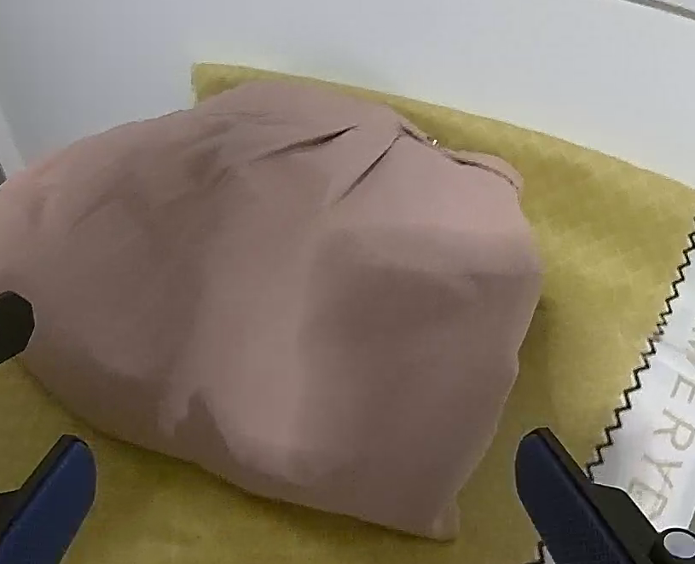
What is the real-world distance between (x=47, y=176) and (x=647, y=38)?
396 millimetres

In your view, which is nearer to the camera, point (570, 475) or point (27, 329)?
point (570, 475)

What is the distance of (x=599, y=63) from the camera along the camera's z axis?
0.234 m

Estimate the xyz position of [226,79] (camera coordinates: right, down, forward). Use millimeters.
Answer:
(-100, -173, 419)

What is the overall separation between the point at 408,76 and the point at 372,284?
18.7cm

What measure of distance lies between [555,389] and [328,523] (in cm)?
10.8

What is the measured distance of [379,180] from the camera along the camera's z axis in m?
0.234

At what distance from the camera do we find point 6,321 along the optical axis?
120 millimetres

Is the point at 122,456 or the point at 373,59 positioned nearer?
the point at 122,456

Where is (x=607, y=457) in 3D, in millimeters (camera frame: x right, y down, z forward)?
(104, 68, 183)

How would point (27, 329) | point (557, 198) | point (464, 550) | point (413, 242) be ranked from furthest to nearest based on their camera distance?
point (557, 198) → point (413, 242) → point (464, 550) → point (27, 329)

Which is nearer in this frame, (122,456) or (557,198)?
(122,456)

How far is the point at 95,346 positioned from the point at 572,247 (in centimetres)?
24.9

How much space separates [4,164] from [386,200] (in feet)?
3.960

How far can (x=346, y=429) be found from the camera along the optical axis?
166 millimetres

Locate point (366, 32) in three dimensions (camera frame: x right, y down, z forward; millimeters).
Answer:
(15, -164, 322)

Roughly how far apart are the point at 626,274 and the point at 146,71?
1.649 ft

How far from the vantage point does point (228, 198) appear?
0.222m

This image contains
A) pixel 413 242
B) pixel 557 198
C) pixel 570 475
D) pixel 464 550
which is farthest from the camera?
pixel 557 198

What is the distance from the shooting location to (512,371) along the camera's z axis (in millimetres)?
167

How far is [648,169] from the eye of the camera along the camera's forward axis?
0.247 m

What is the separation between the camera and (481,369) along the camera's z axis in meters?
0.171

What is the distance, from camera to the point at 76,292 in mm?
222
